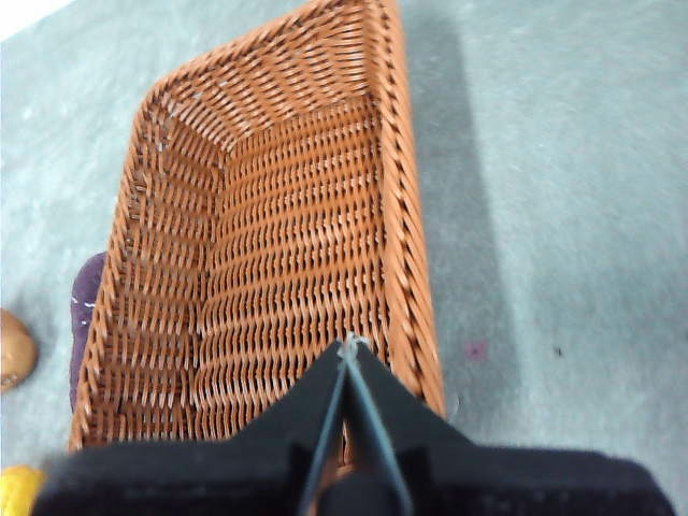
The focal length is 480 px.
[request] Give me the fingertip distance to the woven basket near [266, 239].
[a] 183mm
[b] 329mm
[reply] [a] 183mm
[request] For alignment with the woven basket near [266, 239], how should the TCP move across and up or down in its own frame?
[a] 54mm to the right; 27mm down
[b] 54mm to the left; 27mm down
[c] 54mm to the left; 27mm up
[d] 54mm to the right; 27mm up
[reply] [b] 54mm to the left; 27mm down
